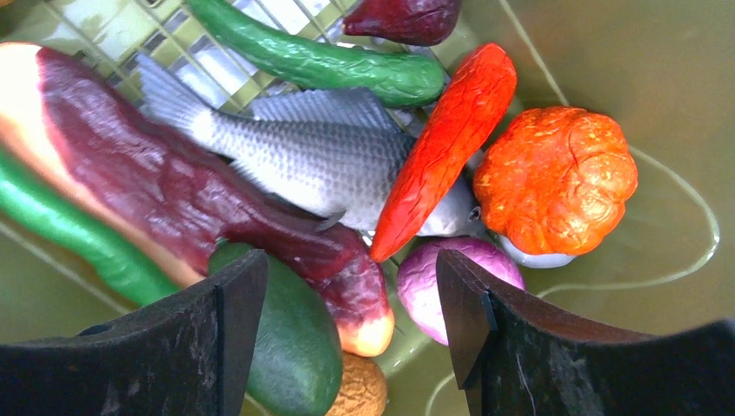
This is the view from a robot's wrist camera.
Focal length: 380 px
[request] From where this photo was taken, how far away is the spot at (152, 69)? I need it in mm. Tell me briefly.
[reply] The spot at (152, 69) is at a depth of 188 mm.
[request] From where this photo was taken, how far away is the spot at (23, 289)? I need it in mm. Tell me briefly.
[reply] The spot at (23, 289) is at a depth of 159 mm.
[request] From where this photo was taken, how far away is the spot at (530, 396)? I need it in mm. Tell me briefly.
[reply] The spot at (530, 396) is at a depth of 68 mm.
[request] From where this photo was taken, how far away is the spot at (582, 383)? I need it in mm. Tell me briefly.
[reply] The spot at (582, 383) is at a depth of 54 mm.
